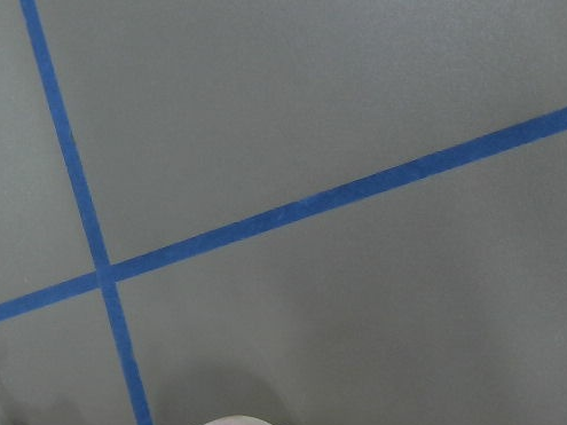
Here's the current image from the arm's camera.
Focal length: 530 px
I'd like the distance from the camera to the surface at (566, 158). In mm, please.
239 millimeters

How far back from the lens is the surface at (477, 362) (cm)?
25 centimeters

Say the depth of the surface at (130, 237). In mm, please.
300 millimeters

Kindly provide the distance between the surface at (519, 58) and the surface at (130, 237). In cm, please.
22 centimeters

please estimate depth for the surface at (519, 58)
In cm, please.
25 centimeters

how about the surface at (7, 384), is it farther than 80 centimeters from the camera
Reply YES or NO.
NO

